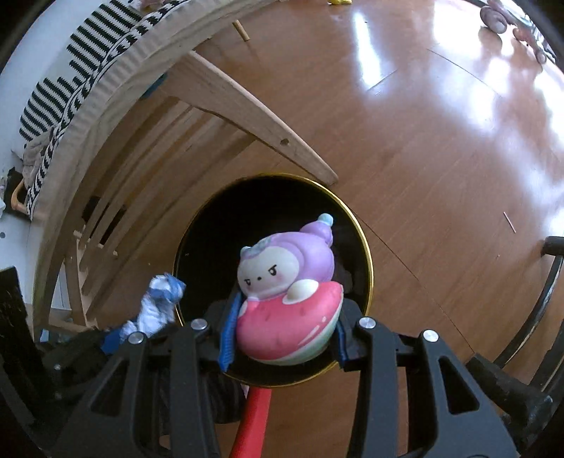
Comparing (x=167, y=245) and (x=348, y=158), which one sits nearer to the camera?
(x=348, y=158)

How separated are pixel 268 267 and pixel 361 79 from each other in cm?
77.1

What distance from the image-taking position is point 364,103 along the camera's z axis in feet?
1.807

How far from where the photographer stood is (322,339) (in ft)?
0.266

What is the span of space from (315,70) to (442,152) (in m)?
0.537

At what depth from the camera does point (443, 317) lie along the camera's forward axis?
1.170 feet

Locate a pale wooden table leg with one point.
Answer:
(254,116)

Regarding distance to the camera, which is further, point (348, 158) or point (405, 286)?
point (348, 158)

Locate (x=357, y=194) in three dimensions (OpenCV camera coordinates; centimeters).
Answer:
(17.9, -8.9, 49.4)

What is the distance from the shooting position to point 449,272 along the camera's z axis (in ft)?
1.237

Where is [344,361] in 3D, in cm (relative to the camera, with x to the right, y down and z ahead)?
(2.3, 4.9, 6.9)

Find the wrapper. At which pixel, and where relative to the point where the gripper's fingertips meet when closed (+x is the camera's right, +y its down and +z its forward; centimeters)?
[159,303], offset (-9.0, 1.5, 0.2)

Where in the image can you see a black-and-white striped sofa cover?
(71, 70)

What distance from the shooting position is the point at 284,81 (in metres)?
0.672

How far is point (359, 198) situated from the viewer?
49.0 cm

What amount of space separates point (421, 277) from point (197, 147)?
0.679m

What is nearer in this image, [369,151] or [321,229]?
[321,229]

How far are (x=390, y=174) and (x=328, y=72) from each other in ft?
1.555

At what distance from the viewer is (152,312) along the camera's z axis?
0.127 m

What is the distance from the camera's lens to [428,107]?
0.480 meters
